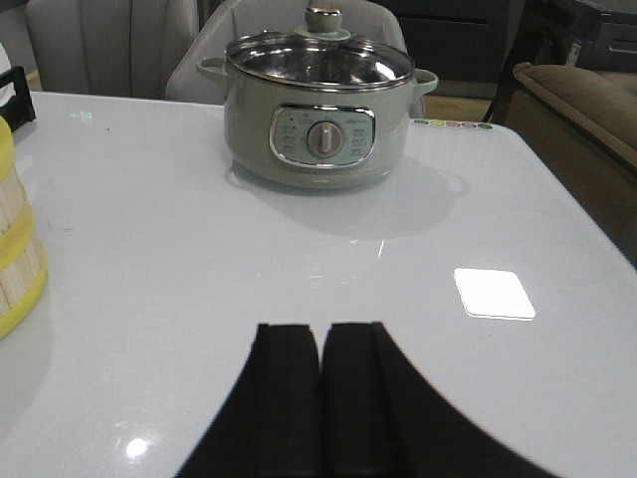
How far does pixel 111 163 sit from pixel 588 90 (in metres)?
1.265

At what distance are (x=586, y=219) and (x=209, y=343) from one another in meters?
0.490

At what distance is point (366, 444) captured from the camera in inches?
3.26

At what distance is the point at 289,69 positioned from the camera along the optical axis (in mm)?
642

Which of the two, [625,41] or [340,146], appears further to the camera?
[625,41]

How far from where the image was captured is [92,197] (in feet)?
1.871

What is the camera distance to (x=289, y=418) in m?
0.086

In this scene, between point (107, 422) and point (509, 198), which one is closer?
point (107, 422)

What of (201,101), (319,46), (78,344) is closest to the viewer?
(78,344)

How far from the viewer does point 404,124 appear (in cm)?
61.6

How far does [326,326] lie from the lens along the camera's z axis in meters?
0.425

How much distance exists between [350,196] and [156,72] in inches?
39.90

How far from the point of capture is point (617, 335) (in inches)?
17.62

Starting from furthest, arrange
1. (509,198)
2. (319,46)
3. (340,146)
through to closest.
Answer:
1. (509,198)
2. (319,46)
3. (340,146)

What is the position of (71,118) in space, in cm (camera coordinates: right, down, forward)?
(-37.1, -16.6, 75.1)

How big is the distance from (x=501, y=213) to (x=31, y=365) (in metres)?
0.523

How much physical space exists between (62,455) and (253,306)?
18.0cm

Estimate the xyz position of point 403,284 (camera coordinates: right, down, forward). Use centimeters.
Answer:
(8.6, 5.6, 47.9)

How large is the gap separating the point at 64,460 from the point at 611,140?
1270mm

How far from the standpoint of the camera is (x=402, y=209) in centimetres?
60.3

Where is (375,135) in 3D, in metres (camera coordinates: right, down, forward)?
(0.071, -0.107, 0.573)

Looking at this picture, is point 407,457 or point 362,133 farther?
point 362,133

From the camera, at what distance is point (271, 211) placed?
0.575 m
